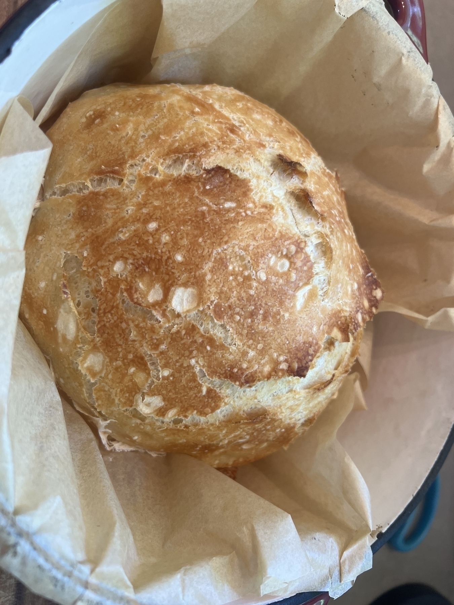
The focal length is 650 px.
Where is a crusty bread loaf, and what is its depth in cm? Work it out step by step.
Location: (193, 272)
Edges: (117, 84), (266, 453)
Size in pixels = sqrt((266 - 117)^2 + (453 - 84)^2) = 398 px
Physical size ≈ 20.5 cm
Depth = focal length * physical size / size in pixels = 650 * 20.5 / 398 = 33.5 cm
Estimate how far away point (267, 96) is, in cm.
40.5
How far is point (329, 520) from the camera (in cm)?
35.3
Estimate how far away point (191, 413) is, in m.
0.337
